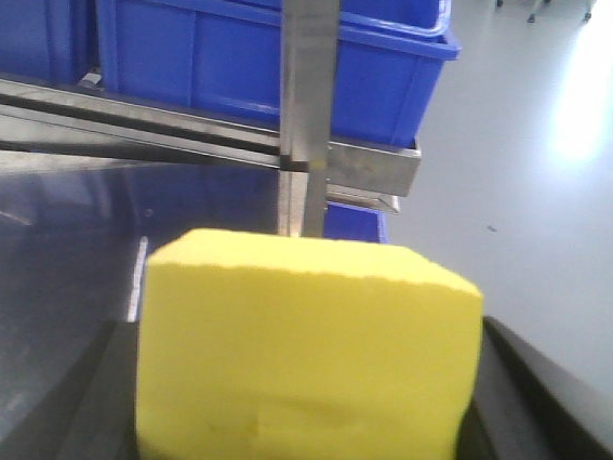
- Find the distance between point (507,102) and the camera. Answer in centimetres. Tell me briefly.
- Point (507,102) lies at roughly 319.5 cm from the camera.
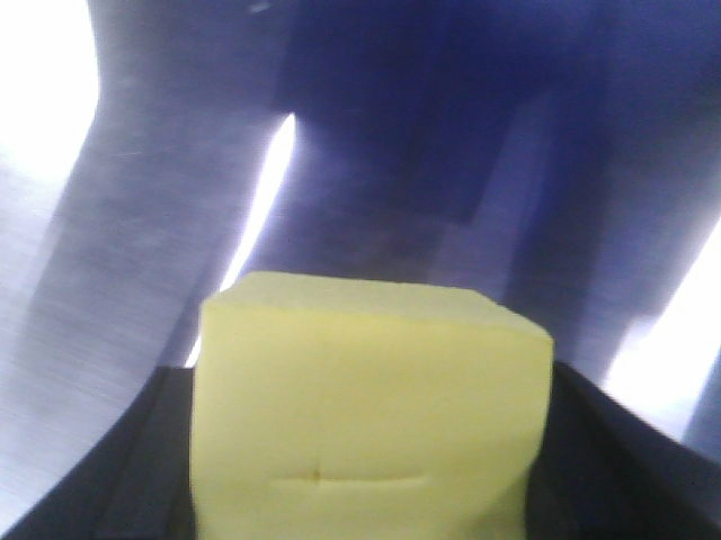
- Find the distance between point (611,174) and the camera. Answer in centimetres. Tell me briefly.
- Point (611,174) lies at roughly 26.5 cm from the camera.
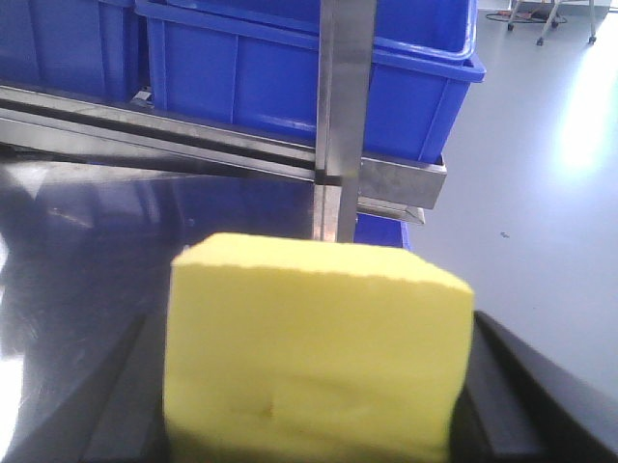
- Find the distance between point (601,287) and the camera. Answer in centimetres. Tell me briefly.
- Point (601,287) lies at roughly 182.8 cm from the camera.
